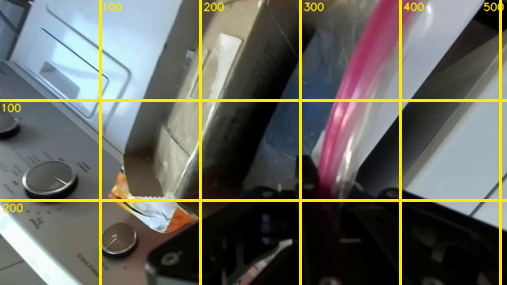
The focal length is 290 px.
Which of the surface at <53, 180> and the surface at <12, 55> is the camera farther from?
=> surface at <12, 55>
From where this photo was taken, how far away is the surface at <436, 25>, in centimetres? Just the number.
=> 38.1
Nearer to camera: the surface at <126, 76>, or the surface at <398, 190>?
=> surface at <398, 190>
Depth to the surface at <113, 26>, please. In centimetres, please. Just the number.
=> 56.0
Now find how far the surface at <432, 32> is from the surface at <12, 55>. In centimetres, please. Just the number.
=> 81.4
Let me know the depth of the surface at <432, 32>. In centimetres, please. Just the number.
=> 38.3
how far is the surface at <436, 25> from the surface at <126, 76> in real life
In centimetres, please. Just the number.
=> 51.4
